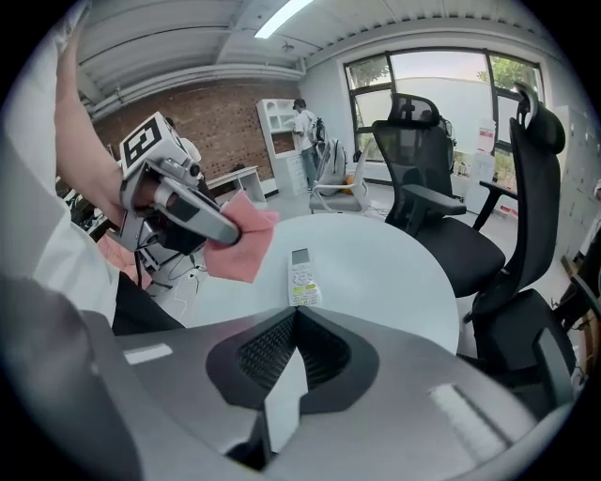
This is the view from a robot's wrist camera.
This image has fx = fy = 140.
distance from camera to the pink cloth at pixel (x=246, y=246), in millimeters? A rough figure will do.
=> In camera coordinates, the pink cloth at pixel (x=246, y=246) has a depth of 153 millimeters.
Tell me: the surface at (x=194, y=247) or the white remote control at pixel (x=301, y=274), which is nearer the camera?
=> Of the surface at (x=194, y=247) and the white remote control at pixel (x=301, y=274), the camera is closer to the surface at (x=194, y=247).
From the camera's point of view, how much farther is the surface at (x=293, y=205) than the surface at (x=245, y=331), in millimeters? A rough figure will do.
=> With the surface at (x=245, y=331) set to zero depth, the surface at (x=293, y=205) sits at 2486 millimeters.
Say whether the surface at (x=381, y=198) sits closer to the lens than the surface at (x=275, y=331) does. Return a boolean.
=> false
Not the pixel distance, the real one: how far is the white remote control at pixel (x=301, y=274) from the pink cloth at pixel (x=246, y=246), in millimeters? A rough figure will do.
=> A straight line from the white remote control at pixel (x=301, y=274) to the pink cloth at pixel (x=246, y=246) would be 123 millimeters long.
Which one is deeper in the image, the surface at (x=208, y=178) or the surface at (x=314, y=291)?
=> Between the surface at (x=314, y=291) and the surface at (x=208, y=178), the object deeper in the scene is the surface at (x=208, y=178).
